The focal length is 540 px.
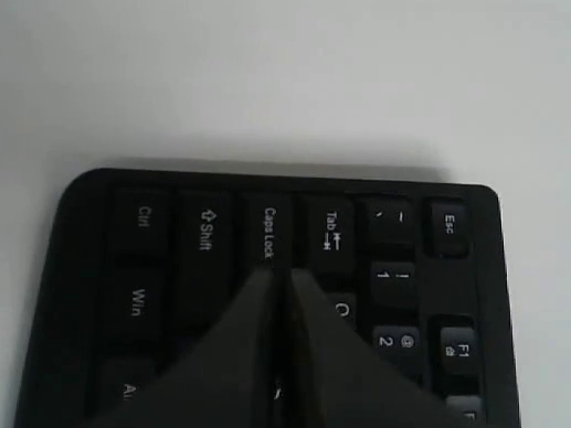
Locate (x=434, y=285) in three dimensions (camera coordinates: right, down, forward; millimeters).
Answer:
(46, 22, 171)

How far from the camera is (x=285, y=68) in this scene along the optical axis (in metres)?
0.198

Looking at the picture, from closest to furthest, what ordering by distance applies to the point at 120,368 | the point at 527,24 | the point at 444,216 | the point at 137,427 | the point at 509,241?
1. the point at 137,427
2. the point at 120,368
3. the point at 444,216
4. the point at 509,241
5. the point at 527,24

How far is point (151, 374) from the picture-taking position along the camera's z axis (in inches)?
5.98

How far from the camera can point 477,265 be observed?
174 mm

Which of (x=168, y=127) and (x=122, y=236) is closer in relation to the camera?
(x=122, y=236)

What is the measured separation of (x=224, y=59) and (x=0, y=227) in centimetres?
9.4

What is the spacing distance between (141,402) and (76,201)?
4.25 inches

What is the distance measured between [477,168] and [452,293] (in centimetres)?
5.6

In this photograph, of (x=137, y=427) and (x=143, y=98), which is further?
(x=143, y=98)

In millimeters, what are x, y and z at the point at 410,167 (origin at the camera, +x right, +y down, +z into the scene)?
(45, -17, 199)

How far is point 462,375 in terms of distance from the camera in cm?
16.4

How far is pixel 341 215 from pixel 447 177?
5.5 cm

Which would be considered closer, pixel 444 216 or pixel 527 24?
pixel 444 216

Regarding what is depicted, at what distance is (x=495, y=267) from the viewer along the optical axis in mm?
176

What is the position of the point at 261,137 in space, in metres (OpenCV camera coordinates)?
(-0.009, -0.027, 0.191)

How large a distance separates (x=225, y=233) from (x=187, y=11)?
0.292 ft

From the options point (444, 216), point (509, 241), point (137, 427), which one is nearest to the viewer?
point (137, 427)

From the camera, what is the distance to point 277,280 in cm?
11.2

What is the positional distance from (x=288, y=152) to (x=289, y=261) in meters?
0.046

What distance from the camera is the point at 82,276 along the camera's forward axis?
6.21 inches

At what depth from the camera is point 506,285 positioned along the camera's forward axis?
175 millimetres

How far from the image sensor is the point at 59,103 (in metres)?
0.182
